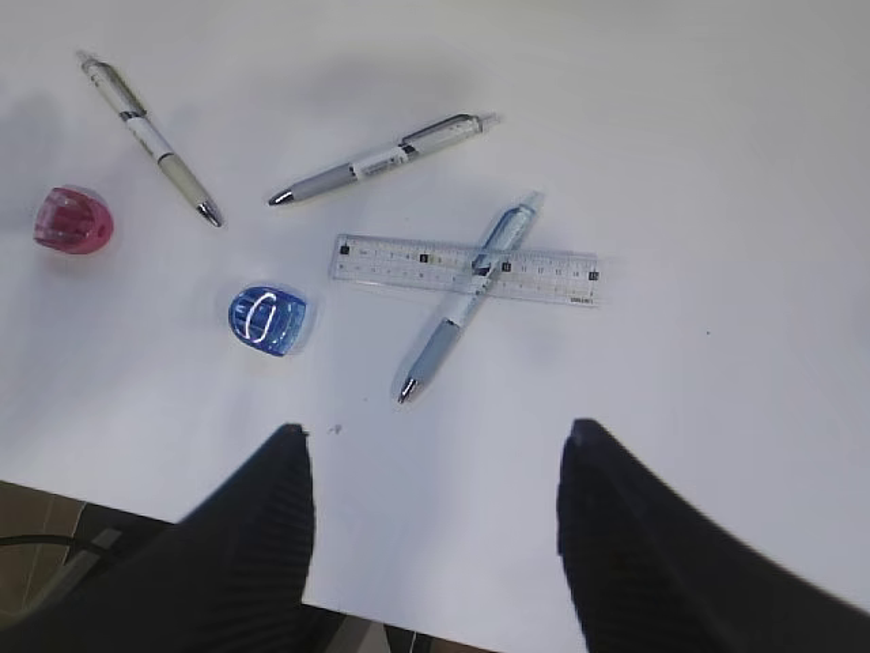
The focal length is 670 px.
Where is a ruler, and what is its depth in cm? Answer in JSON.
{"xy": [553, 278], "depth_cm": 39.0}
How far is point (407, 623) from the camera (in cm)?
37.5
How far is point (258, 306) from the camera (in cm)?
38.4
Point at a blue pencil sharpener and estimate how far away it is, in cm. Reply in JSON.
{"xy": [267, 316], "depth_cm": 38.3}
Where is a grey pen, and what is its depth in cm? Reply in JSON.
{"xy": [101, 74], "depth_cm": 42.2}
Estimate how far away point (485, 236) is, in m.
0.403
